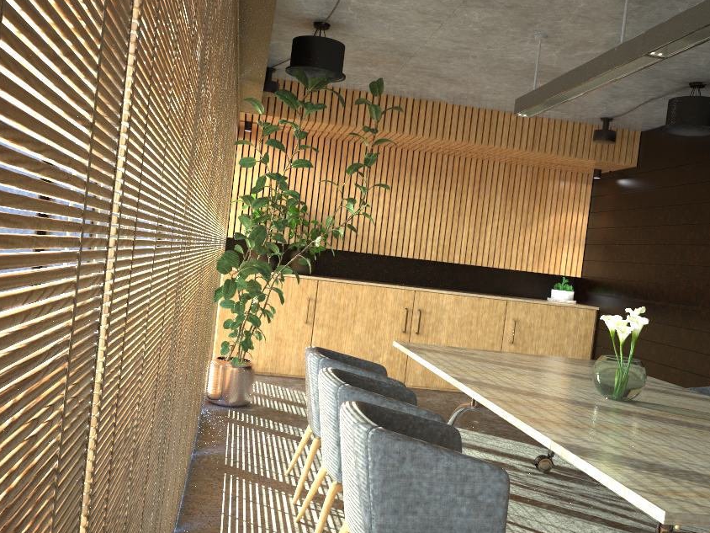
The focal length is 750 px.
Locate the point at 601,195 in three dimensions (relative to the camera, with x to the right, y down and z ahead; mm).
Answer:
(3321, -949, 10098)

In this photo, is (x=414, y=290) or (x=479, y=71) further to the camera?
(x=414, y=290)

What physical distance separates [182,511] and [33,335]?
3.90 metres

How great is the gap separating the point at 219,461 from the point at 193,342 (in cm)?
186

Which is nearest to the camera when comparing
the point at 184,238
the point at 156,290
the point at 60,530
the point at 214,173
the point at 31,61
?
the point at 31,61

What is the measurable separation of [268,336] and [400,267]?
2.16 metres

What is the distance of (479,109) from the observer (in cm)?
896

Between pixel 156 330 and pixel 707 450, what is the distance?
2.46 m

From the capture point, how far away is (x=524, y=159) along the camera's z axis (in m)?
9.74

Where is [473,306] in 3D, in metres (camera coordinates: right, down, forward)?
(1.51, 0.52, 9.53)

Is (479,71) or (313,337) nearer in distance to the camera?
(479,71)

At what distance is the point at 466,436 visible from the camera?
23.2 ft

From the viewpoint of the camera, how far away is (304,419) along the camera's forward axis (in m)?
6.98

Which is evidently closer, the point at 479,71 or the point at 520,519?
the point at 520,519

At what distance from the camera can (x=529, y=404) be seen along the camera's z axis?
378 cm

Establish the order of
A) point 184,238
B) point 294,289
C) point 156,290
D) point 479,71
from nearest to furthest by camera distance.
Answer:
point 156,290 < point 184,238 < point 479,71 < point 294,289

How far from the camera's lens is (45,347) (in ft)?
2.49

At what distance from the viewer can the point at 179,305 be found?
252 cm

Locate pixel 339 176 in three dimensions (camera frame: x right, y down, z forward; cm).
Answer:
(-21, -119, 986)

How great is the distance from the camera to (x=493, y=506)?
2888 millimetres

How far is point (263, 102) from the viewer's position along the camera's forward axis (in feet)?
28.0

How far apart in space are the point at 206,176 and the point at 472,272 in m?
7.35

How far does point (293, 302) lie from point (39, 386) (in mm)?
8476
